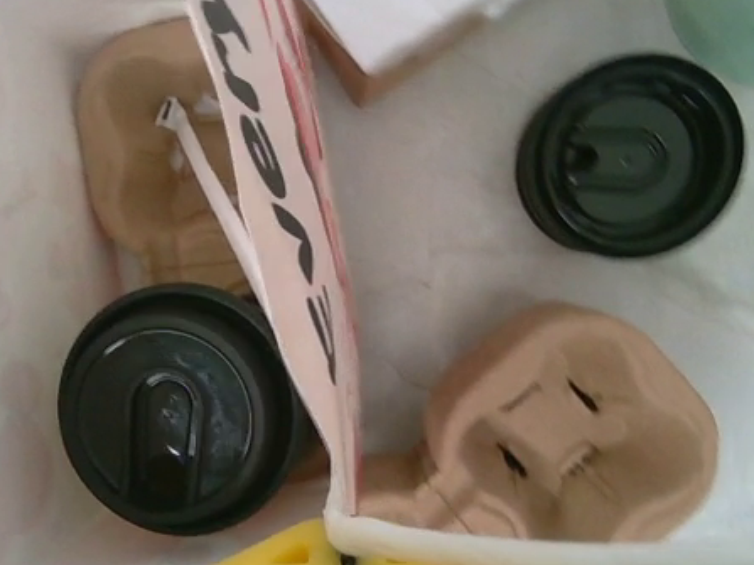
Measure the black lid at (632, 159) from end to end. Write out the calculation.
Real span ≈ 8.6 cm
Endpoints: (588, 71), (674, 244)
Apparent span = √((674 − 588)² + (244 − 71)²) = 193 px
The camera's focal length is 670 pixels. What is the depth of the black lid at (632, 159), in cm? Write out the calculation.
Depth = focal length × real span / apparent span = 670 × 8.6 / 193 = 29.9 cm
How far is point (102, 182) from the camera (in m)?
0.324
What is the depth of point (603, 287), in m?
0.353
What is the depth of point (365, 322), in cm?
35.4
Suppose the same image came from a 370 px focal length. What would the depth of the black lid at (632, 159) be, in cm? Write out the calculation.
Depth = focal length × real span / apparent span = 370 × 8.6 / 193 = 16.5 cm
